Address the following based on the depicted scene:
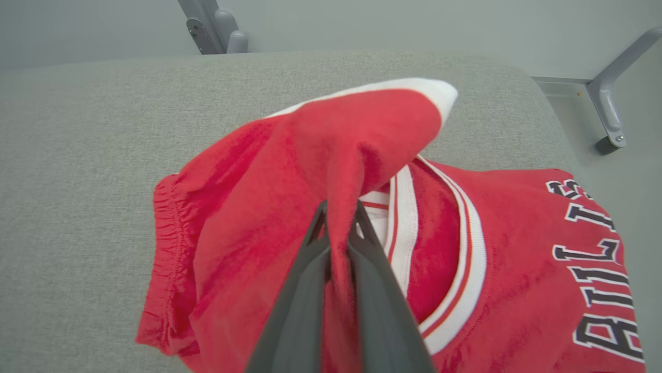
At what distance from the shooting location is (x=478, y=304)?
160mm

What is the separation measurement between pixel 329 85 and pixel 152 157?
18.2 centimetres

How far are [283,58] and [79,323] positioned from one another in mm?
294

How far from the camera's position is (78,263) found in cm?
18.7

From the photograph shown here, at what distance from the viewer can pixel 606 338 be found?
0.511 feet

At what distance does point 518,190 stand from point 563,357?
0.115 meters

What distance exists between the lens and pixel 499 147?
0.237 metres

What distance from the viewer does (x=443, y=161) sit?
0.229 meters

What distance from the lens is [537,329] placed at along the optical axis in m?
0.153

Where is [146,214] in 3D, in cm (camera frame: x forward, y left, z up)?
(20.5, 15.0, -2.4)

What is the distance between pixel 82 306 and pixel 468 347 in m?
0.268

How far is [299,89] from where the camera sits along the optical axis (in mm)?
260

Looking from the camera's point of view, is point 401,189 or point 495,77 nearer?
point 401,189

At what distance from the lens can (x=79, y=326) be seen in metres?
0.171

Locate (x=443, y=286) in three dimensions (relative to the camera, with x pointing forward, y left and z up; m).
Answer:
(0.170, -0.076, -0.068)

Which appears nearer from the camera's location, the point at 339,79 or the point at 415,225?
the point at 415,225

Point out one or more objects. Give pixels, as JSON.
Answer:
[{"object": "garment", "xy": [356, 140]}, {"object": "metal bracket leg", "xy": [607, 98]}]

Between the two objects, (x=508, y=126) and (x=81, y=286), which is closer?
(x=81, y=286)
